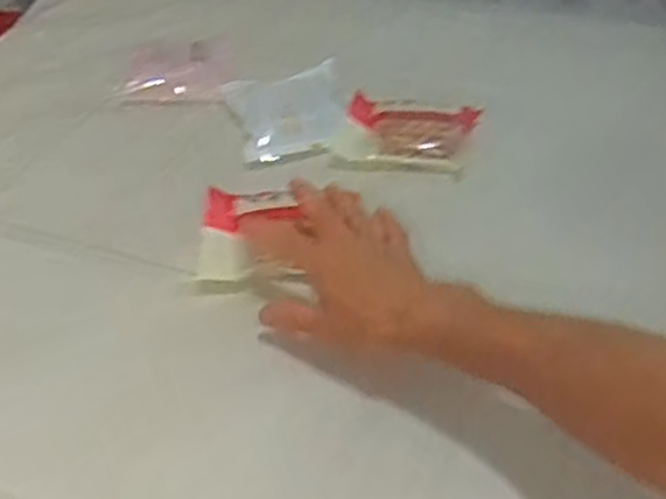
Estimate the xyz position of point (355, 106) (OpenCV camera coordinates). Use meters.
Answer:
(0.021, -0.135, 0.776)

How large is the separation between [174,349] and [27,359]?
9.9 centimetres

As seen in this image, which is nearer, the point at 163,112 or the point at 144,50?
the point at 163,112

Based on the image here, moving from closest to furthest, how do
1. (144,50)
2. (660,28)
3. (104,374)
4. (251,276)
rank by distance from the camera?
(104,374), (251,276), (144,50), (660,28)

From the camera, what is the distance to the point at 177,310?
1.902 feet

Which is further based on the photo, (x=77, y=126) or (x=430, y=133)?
(x=77, y=126)

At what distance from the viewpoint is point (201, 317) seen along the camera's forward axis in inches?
22.53

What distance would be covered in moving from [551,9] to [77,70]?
782mm

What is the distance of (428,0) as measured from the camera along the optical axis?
144.1 cm

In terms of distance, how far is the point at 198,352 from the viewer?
21.38 inches

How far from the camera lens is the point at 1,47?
3.079ft

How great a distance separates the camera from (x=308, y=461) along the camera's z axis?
488 millimetres

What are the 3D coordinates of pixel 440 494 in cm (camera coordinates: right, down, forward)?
(6.1, 13.9, 46.4)

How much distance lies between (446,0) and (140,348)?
1068 mm

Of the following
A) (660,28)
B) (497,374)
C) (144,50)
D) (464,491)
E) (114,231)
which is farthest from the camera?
(660,28)

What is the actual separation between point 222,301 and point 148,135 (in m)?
0.248

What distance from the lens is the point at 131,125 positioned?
780 mm

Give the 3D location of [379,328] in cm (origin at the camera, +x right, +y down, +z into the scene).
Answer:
(2.7, 4.5, 46.8)

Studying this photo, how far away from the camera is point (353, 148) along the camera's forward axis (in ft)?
2.347

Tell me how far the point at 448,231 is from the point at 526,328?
2.619 feet

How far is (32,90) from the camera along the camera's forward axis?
0.849m

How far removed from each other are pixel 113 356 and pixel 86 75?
16.44 inches
